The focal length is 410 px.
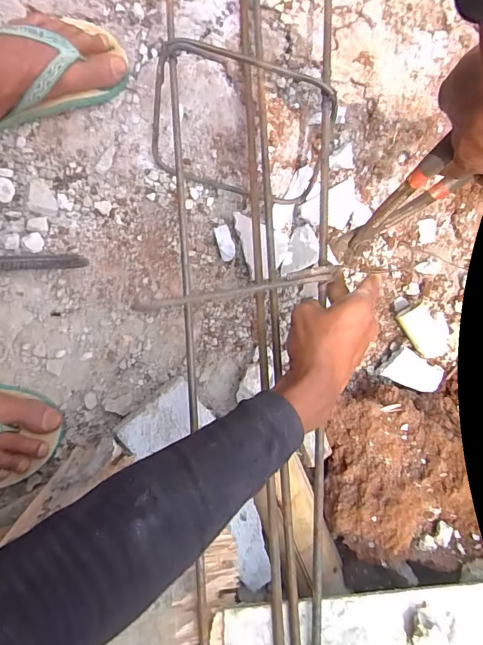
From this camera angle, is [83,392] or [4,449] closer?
[4,449]

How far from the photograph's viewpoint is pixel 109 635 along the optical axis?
23.6 cm

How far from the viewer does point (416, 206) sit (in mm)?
357

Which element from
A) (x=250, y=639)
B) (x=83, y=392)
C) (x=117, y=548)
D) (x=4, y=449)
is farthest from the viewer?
(x=83, y=392)

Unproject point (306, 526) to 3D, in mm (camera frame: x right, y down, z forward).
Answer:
(70, 221, 443)

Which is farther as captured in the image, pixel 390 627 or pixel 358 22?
pixel 358 22

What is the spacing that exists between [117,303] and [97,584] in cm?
31.5

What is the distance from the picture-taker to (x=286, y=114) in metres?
0.51

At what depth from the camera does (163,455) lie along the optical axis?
291 millimetres

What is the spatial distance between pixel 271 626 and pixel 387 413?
0.785ft

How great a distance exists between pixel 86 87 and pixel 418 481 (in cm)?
57.8

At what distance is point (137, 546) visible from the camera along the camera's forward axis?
0.24 metres

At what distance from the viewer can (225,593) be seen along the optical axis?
0.38 meters

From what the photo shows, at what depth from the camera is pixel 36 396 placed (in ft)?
1.45

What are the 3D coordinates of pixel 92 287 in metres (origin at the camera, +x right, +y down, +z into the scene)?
(-0.176, -0.042, 0.484)

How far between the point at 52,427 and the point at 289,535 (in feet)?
0.85

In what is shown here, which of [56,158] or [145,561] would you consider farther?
[56,158]

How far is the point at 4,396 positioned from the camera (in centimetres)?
42.4

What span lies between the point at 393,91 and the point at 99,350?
18.86 inches

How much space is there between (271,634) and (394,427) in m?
0.23

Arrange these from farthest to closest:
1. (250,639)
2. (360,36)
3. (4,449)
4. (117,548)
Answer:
(360,36) > (4,449) > (250,639) > (117,548)

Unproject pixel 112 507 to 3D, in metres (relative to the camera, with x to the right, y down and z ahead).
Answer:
(-0.081, 0.116, 0.257)

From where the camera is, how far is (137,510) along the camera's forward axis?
0.825 feet
